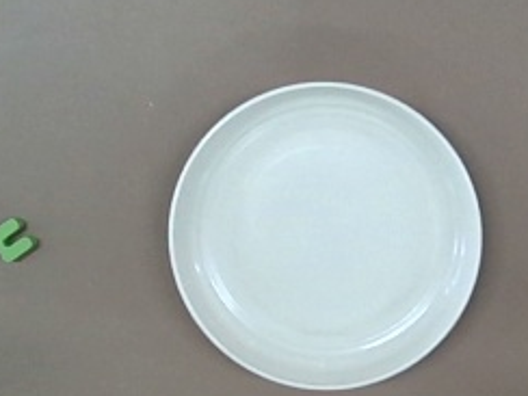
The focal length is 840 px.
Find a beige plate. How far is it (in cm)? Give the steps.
Position in the image: (325, 234)
Edges: (167, 236), (483, 236)
Span in the image = 483 − 167 = 316 px
Actual span ≈ 20.1 cm
Depth = focal length × actual span ÷ span in the image = 840 × 20.1 ÷ 316 = 53.4 cm
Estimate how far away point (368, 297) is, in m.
0.55
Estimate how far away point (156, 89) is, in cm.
54.0
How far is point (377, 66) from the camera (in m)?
0.53
